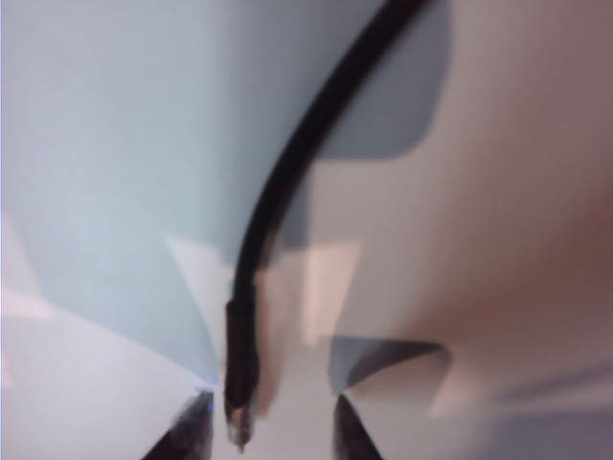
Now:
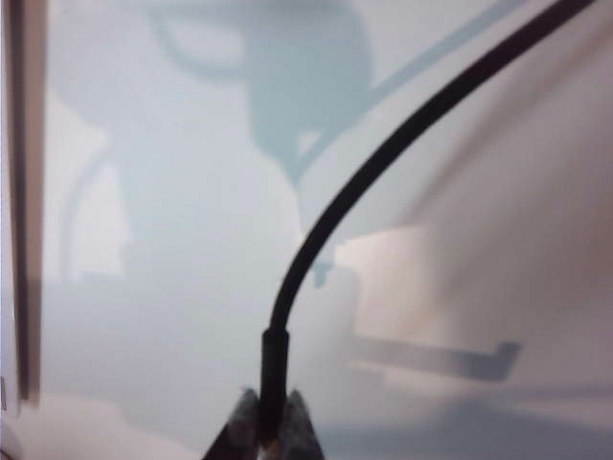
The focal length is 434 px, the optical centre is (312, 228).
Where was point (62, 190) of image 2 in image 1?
out of view
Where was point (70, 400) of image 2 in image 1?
out of view
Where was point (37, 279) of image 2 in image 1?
out of view
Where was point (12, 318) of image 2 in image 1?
out of view
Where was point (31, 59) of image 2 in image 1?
out of view
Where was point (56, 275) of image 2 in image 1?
out of view
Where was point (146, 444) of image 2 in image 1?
out of view
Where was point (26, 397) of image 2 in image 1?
out of view
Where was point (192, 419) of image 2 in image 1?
out of view
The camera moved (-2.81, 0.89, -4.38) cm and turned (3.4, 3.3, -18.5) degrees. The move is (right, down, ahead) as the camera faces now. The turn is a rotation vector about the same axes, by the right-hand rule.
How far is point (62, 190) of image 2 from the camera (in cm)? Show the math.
Same point in image 1: out of view, so can't triangulate
Depth: about 14.5 cm
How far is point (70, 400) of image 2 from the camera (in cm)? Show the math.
Same point in image 1: out of view, so can't triangulate
Depth: about 22.1 cm
